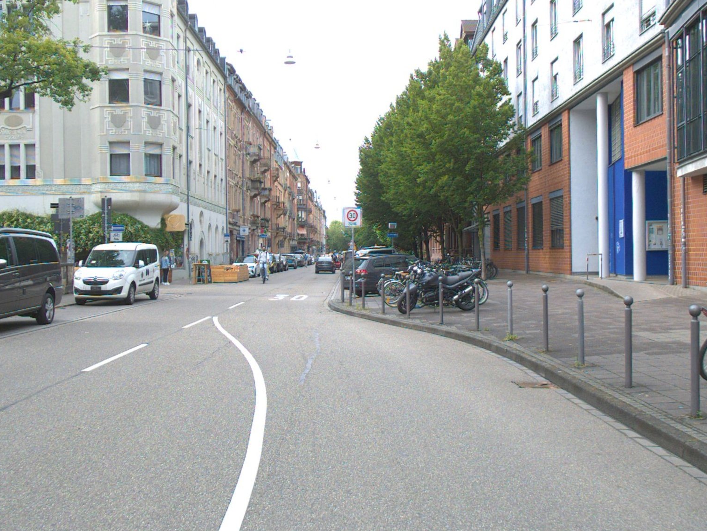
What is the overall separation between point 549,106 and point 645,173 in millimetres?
10813

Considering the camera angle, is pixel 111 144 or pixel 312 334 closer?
pixel 312 334

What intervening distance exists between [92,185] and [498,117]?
2158 centimetres

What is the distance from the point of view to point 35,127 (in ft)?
131

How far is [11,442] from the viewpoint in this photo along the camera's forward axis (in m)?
6.27

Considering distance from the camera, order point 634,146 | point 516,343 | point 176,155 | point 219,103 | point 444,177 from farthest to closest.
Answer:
point 219,103, point 176,155, point 444,177, point 634,146, point 516,343

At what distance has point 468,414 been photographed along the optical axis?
751 cm

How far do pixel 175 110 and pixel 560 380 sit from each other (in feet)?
120

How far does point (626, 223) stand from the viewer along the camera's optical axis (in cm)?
2745

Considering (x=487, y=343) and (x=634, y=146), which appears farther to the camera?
(x=634, y=146)

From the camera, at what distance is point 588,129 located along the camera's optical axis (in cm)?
3303

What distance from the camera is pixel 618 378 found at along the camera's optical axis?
8.82 m

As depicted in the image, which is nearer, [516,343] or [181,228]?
[516,343]

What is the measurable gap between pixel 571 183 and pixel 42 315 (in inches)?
938

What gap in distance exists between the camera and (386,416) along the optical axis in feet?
24.1

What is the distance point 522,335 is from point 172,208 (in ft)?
103

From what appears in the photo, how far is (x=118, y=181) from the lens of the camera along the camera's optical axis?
39.2 m

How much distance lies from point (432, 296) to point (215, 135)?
145 ft

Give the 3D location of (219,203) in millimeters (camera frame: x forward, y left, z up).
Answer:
(59819, 10735, 4734)

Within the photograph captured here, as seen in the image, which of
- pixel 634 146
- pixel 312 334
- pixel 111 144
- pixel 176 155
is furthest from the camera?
pixel 176 155

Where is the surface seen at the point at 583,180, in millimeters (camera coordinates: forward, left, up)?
(33072, -10002, 3527)

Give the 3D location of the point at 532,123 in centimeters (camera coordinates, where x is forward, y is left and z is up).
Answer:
(3940, -931, 702)

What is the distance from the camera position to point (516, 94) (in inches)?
1695
